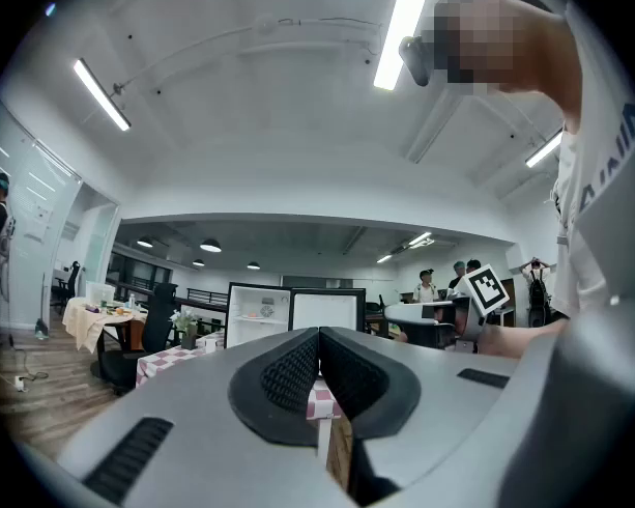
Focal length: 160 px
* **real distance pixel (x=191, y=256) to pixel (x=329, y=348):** 6.53 m.
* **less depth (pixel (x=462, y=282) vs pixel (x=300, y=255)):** Pixel (x=462, y=282).
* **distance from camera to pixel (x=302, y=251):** 4.97 m.
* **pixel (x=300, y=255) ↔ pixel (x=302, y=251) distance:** 0.15 m.
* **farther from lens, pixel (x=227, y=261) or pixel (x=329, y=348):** Pixel (x=227, y=261).
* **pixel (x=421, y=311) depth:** 0.19 m.
